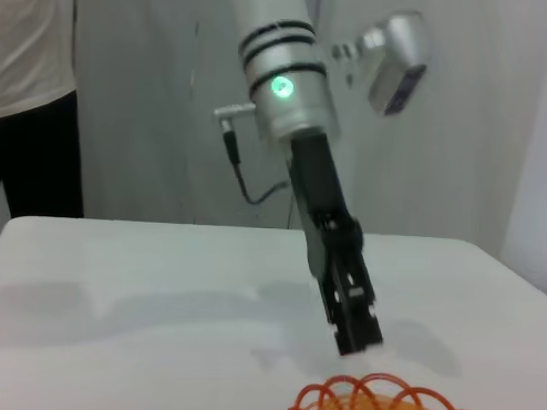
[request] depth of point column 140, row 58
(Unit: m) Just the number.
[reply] 1.75
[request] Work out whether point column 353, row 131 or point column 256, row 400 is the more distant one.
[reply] point column 353, row 131
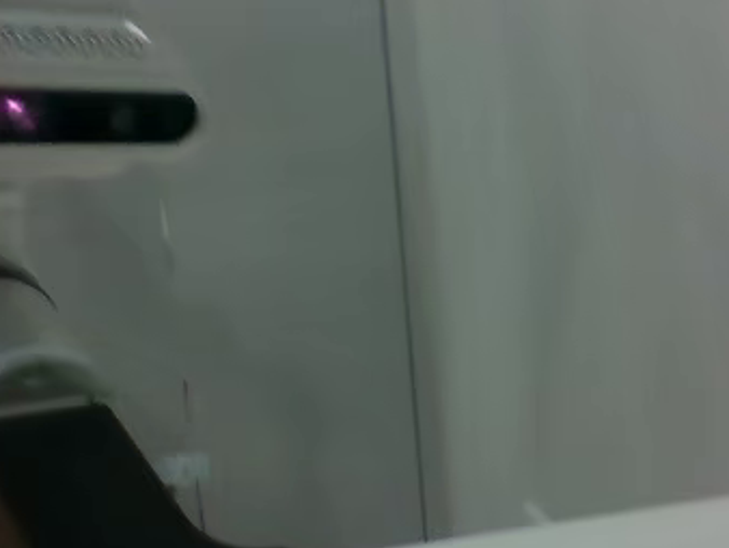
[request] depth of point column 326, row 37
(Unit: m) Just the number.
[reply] 1.67
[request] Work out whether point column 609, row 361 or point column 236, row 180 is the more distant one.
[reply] point column 236, row 180
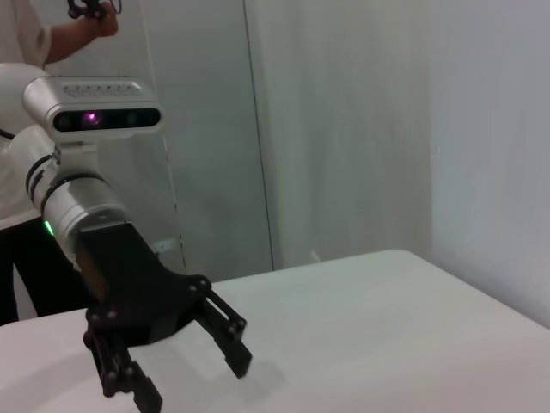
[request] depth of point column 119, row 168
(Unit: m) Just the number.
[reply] 1.67
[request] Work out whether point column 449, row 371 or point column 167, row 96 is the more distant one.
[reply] point column 167, row 96
